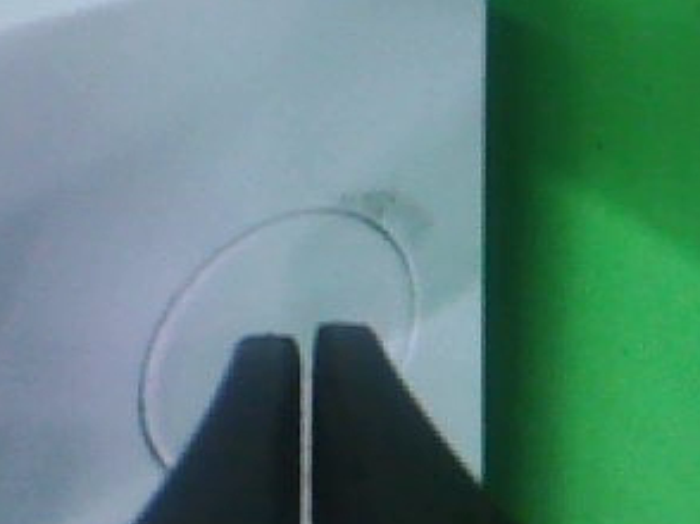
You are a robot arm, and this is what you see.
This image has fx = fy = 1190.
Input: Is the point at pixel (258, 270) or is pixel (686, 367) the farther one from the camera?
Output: pixel (686, 367)
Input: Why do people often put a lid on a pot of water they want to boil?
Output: A lid keeps heat in, so the water boils sooner.
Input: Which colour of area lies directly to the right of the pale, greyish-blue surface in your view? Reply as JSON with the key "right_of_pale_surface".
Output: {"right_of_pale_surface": "green"}
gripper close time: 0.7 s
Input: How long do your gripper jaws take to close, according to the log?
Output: 0.7 seconds
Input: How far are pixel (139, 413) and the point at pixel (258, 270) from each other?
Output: about 18 mm
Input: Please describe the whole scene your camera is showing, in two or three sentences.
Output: A pale, greyish-blue surface fills most of the view, with a thin rounded outline and a faint darker smudge on it. A bright green area runs down the right side. Two dark gripper fingers reach up from the bottom, with a narrow light gap between them.
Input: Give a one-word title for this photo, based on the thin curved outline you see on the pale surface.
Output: Oval
